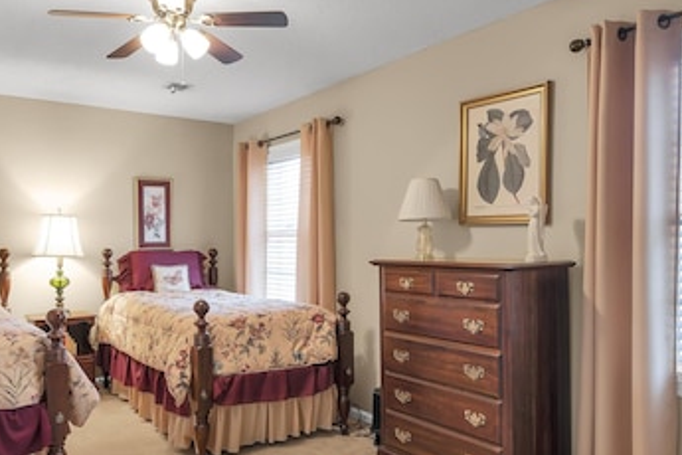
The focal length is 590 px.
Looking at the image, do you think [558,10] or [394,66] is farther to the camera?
[394,66]

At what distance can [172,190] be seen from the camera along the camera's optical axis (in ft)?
18.7

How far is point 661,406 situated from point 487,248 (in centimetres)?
123

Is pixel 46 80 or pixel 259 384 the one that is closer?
pixel 259 384

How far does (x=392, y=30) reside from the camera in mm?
3621

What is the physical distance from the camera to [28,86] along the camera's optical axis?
456cm

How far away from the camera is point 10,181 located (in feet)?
15.8

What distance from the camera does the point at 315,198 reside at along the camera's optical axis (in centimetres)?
469

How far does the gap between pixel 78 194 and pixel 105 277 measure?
0.79 m

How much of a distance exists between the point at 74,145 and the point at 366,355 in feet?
10.4

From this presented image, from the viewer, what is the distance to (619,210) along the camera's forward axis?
2.79 metres

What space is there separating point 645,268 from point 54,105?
4690 mm

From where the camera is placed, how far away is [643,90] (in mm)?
2658

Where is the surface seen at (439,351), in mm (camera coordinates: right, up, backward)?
(492, -634, -3071)

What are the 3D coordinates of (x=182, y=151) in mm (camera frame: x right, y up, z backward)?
(-1584, 751, -5787)

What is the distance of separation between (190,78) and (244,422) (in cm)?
254

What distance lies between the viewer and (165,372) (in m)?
3.62

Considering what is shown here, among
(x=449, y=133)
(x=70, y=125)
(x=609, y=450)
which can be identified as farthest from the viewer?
(x=70, y=125)

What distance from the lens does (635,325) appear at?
2.67 metres

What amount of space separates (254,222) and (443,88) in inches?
97.2

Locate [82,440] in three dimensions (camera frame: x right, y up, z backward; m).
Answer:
(-1.68, -1.38, -3.65)

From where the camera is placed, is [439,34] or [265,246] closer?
[439,34]

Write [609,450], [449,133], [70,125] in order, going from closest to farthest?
[609,450] < [449,133] < [70,125]
